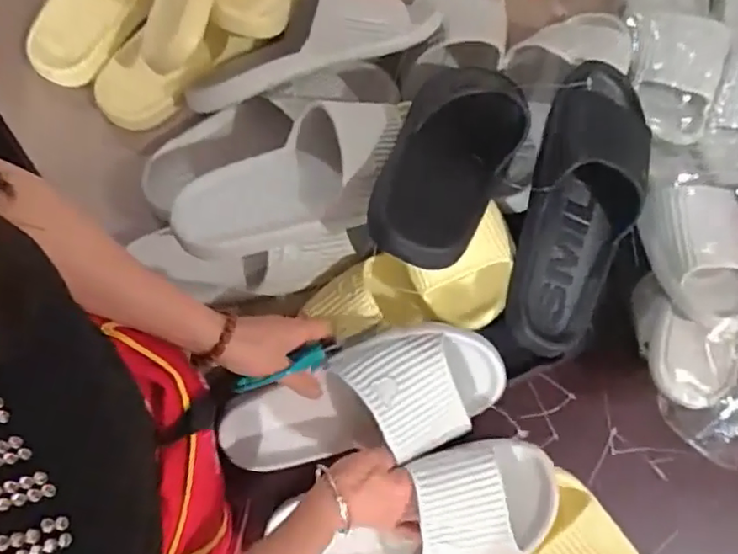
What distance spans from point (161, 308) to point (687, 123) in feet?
1.781

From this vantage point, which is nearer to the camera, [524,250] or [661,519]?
[524,250]

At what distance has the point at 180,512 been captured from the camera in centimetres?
43.0

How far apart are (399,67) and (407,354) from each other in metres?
0.330

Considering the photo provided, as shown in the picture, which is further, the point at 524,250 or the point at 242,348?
the point at 524,250

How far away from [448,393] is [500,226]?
6.30 inches

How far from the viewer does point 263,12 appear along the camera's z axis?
1.867 feet

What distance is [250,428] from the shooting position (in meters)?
0.555

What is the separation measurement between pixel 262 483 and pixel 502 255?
309mm

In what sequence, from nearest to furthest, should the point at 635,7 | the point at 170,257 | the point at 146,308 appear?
the point at 146,308 → the point at 170,257 → the point at 635,7

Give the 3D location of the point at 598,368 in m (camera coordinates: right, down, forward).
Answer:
(0.239, 0.095, 0.617)

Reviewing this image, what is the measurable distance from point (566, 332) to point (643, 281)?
121mm

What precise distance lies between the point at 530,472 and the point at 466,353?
0.392 feet

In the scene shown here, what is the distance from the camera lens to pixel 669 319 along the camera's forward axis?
559mm

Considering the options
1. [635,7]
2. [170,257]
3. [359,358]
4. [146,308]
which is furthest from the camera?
[635,7]

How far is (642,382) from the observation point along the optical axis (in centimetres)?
60.6

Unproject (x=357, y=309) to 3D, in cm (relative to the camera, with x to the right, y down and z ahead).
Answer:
(-1.1, 3.0, 55.8)

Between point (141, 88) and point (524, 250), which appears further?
point (141, 88)

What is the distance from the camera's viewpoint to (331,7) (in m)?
0.604

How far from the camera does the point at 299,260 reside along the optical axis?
587mm

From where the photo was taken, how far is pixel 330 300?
577 mm

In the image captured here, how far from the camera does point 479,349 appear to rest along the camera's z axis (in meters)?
0.538

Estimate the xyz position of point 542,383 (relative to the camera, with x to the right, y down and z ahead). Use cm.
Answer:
(17.9, 11.0, 61.5)
